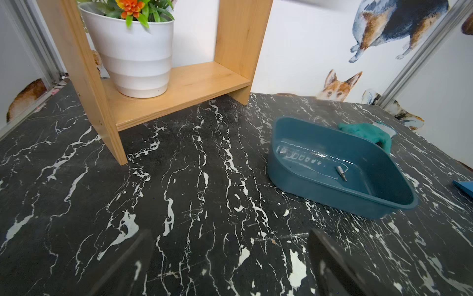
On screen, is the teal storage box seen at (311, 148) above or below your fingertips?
above

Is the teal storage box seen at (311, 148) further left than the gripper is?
no

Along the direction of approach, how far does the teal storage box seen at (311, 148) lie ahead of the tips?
28.7 centimetres

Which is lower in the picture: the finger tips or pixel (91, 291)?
pixel (91, 291)

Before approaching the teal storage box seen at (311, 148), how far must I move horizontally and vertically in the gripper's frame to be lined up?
right: 19.2 centimetres / down: 10.0 centimetres

